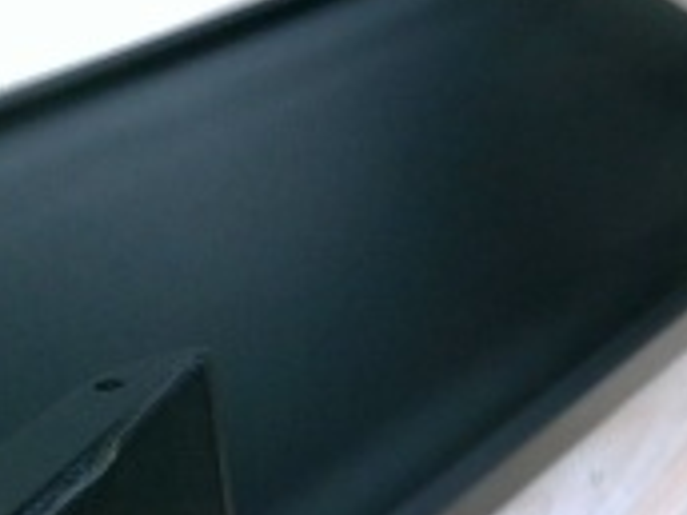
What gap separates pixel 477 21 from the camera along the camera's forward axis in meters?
0.341

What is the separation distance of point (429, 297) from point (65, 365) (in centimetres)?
9.5

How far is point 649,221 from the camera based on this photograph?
267 mm

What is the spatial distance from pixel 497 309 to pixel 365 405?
4.9 cm

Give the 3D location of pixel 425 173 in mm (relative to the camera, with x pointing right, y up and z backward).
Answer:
(27, 27, -284)

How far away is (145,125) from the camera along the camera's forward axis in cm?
29.9

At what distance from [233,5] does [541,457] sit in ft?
0.727

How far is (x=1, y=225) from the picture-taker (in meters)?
0.271

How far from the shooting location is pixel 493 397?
0.227 meters

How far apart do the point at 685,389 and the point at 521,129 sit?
0.367 ft

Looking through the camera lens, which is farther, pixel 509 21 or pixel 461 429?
pixel 509 21

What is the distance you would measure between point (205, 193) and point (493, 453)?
0.398 ft

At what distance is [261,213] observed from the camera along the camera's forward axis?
273mm

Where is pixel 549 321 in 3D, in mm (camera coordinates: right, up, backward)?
(59, -18, -242)

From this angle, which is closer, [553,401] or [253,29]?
[553,401]

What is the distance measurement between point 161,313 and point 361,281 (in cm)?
5.4

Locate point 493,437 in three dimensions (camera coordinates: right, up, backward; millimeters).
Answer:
(38, -46, -218)

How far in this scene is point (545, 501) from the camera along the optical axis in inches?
8.17

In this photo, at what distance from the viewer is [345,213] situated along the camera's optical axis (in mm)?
273

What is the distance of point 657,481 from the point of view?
0.687 ft

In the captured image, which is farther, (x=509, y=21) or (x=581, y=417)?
(x=509, y=21)
